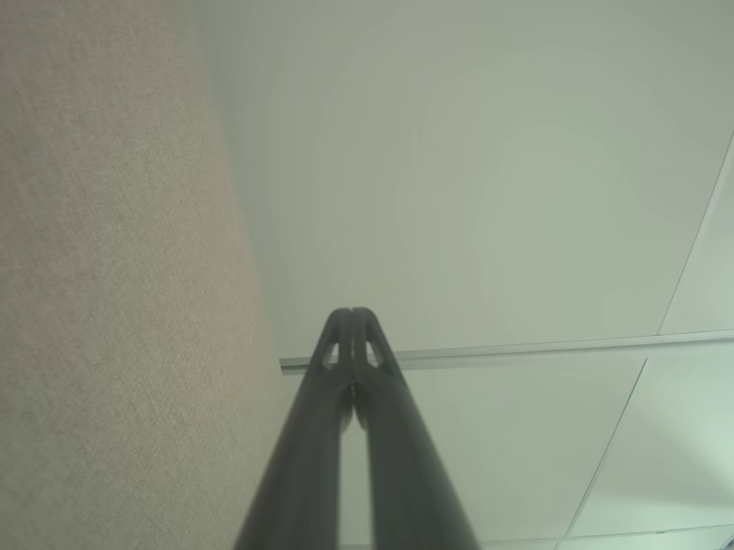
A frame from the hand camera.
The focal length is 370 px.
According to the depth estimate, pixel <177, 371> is 10 inches from the camera.
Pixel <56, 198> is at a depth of 6 inches.
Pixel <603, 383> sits 29 inches from the camera.
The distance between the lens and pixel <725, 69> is 19 inches.
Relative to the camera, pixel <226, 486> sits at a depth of 12 inches.
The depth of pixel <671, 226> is 23 inches.
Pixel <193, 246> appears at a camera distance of 11 inches.
